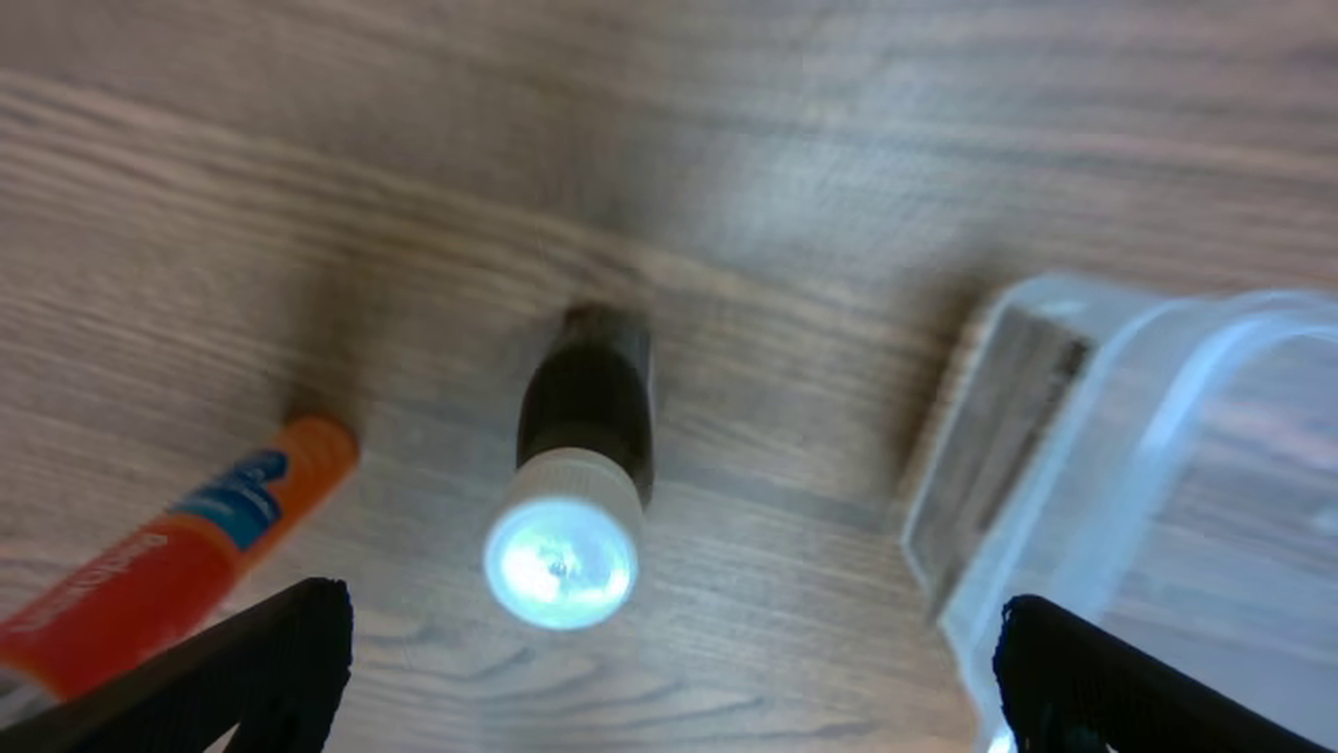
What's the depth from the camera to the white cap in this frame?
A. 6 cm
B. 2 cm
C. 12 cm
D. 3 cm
C
